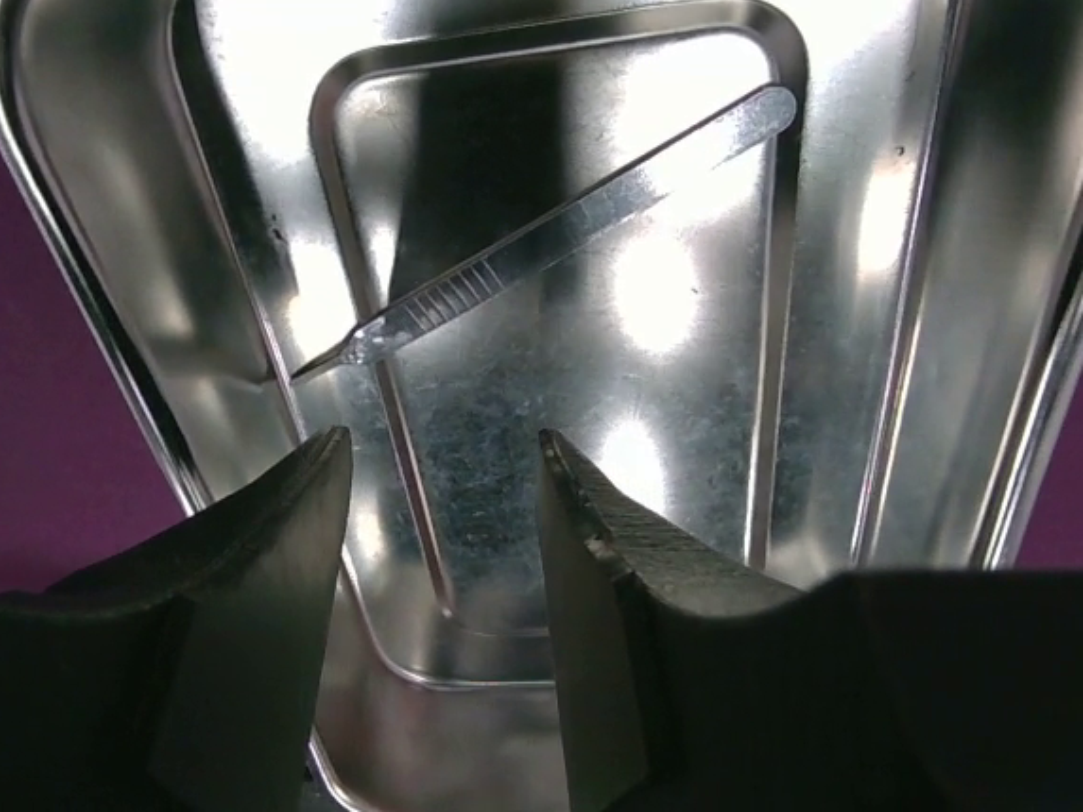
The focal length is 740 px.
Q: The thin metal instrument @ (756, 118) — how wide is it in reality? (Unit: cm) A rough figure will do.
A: 1 centimeter
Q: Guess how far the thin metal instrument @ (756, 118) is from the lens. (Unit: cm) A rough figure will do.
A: 14 centimeters
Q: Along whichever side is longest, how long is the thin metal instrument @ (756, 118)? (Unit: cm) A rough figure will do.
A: 12 centimeters
